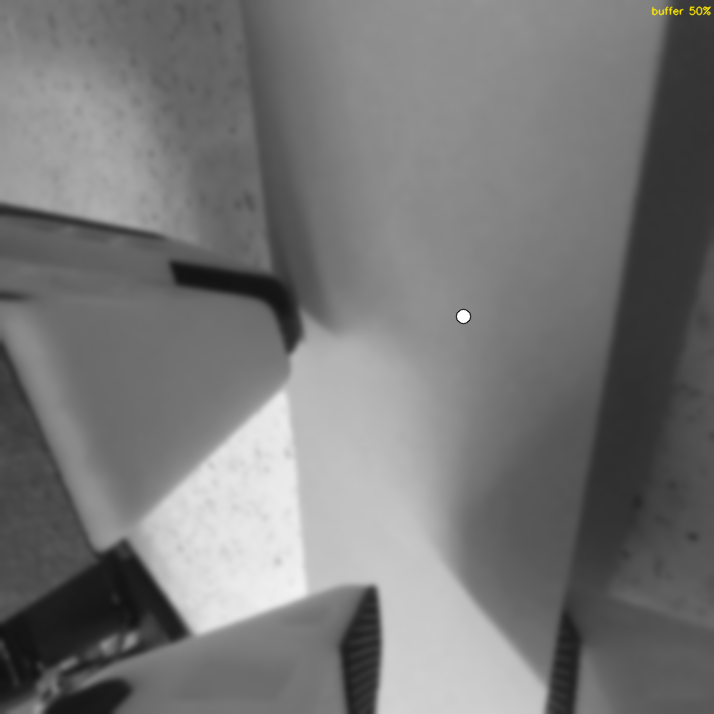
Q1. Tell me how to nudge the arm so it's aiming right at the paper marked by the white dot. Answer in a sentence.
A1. The horizontal and vertical correction to target the paper marked by the white dot is 0.0 centimeters to the right and 4.4 centimeters up.

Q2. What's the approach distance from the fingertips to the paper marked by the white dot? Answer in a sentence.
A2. Ignoring sideways offset, the paper marked by the white dot is ahead of the fingertips along the gripper's axis by 1.0 centimeters.

